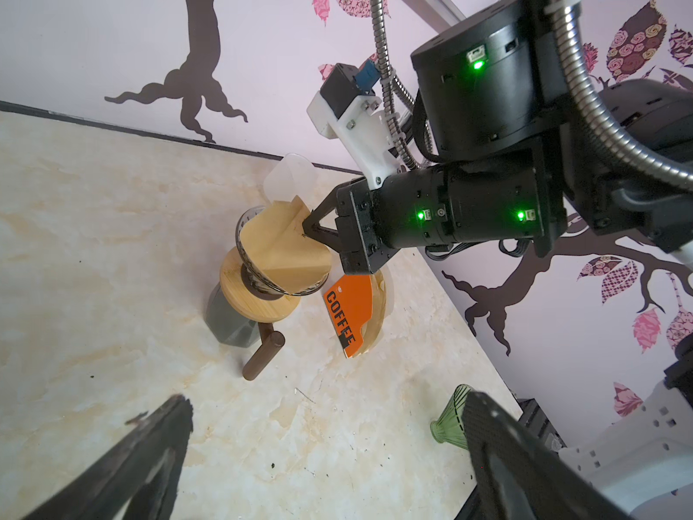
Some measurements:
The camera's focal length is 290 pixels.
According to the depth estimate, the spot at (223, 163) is 0.567 meters from the camera.
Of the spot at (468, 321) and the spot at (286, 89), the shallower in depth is the spot at (286, 89).
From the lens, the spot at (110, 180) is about 0.402 meters away.
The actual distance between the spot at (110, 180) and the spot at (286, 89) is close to 0.393 meters.
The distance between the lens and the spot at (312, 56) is 0.596 meters.
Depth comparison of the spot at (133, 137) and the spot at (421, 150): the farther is the spot at (133, 137).
